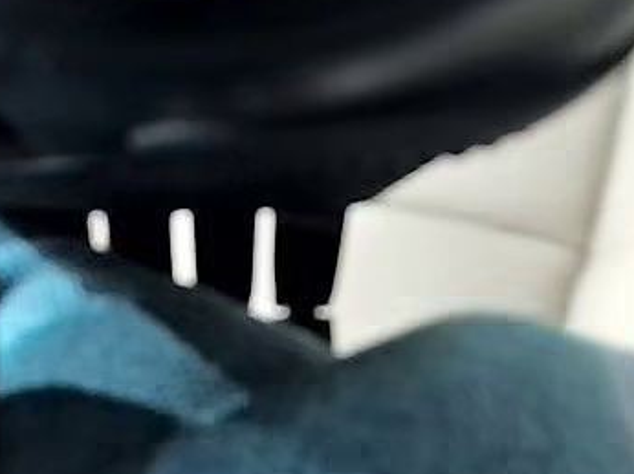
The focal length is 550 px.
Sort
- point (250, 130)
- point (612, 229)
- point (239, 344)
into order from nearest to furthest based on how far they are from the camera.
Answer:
point (250, 130) → point (239, 344) → point (612, 229)

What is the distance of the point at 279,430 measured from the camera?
77 millimetres

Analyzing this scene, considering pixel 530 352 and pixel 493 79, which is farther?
pixel 530 352

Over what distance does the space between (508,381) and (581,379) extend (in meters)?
0.012

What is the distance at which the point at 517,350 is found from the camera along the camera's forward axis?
0.292 feet

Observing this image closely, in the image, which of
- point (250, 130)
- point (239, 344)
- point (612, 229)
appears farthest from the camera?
point (612, 229)

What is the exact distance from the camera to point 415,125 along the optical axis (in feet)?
0.220

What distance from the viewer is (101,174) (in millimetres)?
66

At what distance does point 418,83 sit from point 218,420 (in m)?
0.051

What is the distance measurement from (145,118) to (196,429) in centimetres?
4.5

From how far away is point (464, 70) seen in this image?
65 millimetres

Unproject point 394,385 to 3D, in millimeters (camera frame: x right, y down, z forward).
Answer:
(12, 22, 84)

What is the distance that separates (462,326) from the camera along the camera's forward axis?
0.300 feet

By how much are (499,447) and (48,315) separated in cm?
7.0

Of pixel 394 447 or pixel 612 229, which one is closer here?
pixel 394 447

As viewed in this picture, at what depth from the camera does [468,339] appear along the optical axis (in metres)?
0.089

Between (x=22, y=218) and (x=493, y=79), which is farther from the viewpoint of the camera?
(x=22, y=218)

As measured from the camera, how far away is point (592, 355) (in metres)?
0.094

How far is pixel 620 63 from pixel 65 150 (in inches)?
2.68

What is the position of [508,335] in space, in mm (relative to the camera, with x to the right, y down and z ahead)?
(29, 16, 91)

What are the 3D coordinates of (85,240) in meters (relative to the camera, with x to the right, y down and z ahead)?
(-0.043, 0.000, 0.097)

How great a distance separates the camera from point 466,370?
0.085 m
